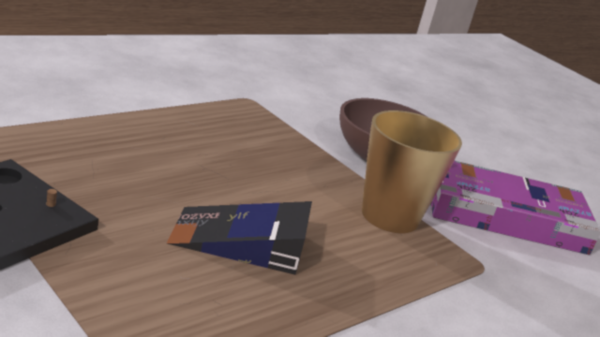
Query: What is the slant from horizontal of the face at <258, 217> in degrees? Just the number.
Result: 18
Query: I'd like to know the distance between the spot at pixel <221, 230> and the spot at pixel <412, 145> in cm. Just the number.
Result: 16.1
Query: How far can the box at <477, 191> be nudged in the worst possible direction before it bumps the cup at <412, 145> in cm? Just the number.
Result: 1.2
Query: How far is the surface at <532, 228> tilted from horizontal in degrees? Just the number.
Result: 90
